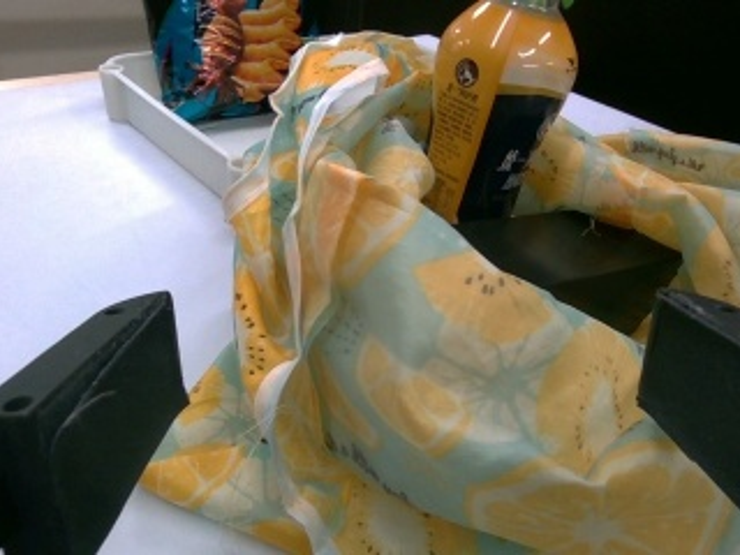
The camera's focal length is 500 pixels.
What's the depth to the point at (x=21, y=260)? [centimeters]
Looks like 24.3 cm.
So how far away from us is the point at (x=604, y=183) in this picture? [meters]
It's 0.226 m away.
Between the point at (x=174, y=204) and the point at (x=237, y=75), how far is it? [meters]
Approximately 0.124 m.
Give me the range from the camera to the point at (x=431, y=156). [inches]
The depth is 9.3 in.
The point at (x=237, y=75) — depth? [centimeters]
The point at (x=237, y=75) sits about 36.3 cm away.
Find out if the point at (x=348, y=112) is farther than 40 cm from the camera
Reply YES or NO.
NO.
